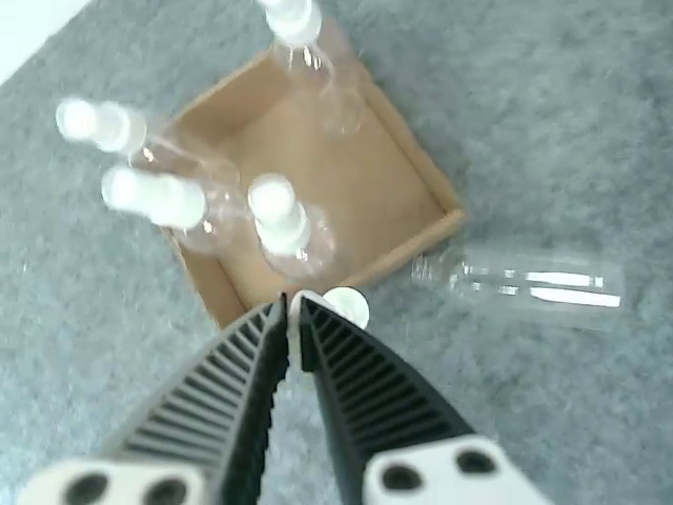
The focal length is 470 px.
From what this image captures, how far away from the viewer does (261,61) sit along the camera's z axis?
306mm

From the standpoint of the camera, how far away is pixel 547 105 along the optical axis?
11.67 inches

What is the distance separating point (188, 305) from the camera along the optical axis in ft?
1.103

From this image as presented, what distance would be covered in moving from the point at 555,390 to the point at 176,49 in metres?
0.345

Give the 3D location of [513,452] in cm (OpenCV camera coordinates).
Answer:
(10.7, 11.8, 28.5)

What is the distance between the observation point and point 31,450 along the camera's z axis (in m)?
0.350

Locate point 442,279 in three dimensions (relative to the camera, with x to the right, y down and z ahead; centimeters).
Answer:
(6.8, 1.5, 30.0)

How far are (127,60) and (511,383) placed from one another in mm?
351

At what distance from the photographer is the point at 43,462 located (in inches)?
13.74

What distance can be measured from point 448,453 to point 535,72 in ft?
0.943

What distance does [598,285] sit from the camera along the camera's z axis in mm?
283

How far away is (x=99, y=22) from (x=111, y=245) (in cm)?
17.3

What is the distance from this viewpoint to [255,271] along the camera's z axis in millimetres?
335

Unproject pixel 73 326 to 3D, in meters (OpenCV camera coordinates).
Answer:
(-0.192, 0.053, 0.351)

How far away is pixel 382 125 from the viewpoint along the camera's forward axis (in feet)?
1.045

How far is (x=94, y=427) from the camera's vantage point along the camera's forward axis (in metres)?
0.341

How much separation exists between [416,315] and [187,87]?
9.10 inches

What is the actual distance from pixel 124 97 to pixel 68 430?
0.817 ft
